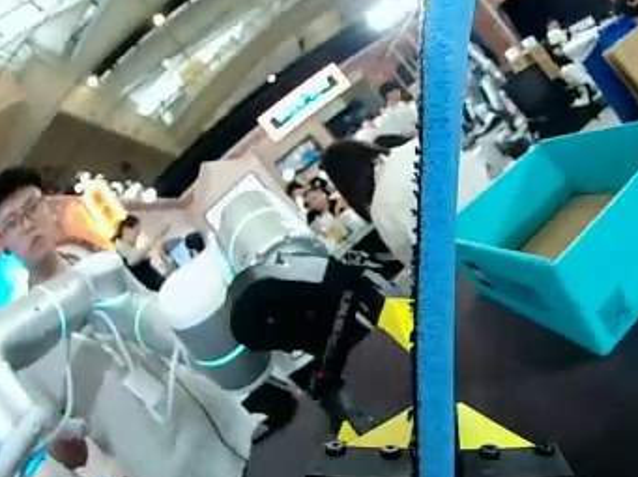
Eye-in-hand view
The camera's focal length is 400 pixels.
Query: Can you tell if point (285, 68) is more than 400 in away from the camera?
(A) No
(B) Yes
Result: A
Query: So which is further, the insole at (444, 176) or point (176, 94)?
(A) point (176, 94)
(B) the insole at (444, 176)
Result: A
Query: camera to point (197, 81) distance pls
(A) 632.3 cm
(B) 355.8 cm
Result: A
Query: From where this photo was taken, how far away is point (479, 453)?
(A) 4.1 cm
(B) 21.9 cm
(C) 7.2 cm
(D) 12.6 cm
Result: C
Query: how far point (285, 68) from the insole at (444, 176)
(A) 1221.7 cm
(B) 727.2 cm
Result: B
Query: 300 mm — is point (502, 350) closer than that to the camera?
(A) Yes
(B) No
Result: B
